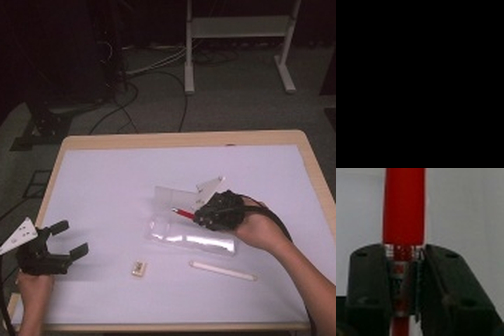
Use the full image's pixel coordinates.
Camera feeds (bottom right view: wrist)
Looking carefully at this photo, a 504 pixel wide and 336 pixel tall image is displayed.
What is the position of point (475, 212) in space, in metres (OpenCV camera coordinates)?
(0.024, -0.018, 0.170)

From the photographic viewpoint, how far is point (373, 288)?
7.6 cm

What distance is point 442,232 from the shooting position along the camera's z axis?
0.191m

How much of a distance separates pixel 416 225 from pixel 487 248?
7.6cm

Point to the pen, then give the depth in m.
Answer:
(406, 181), 0.092 m

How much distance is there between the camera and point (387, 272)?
8.4cm

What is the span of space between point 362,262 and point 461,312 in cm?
2.8

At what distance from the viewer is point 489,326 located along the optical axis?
0.071 m

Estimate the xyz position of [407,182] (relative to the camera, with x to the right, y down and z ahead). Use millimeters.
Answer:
(-3, -17, 92)

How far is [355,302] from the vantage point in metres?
0.071

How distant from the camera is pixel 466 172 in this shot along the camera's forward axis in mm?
176

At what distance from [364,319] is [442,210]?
0.129m

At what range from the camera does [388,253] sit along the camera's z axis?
9.1cm

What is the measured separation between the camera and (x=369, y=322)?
7.0cm
